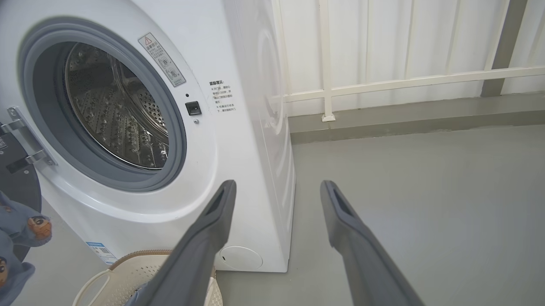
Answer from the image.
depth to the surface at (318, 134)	115.2 centimetres
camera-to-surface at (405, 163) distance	88.3 centimetres
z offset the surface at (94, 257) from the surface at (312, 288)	20.1 centimetres
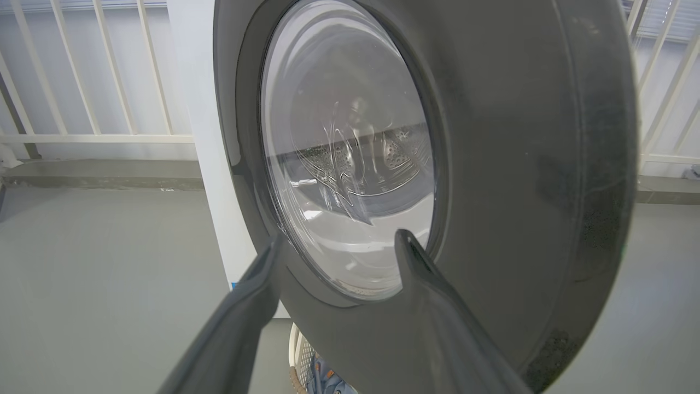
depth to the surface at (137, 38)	104.5 centimetres
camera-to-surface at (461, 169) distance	12.2 centimetres
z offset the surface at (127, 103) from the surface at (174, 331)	53.7 centimetres
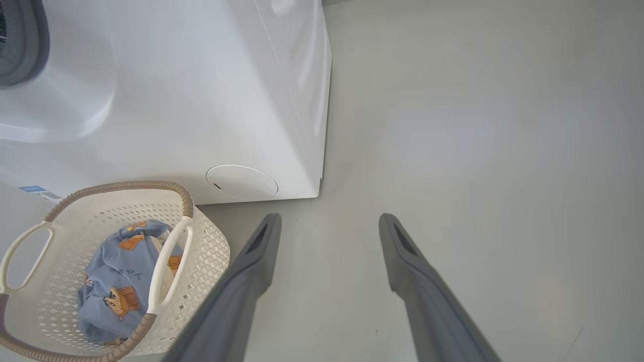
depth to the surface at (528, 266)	31.5 centimetres
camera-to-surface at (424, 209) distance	39.0 centimetres
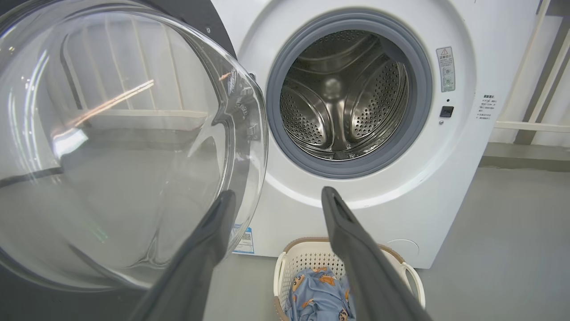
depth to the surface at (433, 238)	54.9 centimetres
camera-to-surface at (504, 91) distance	38.3 centimetres
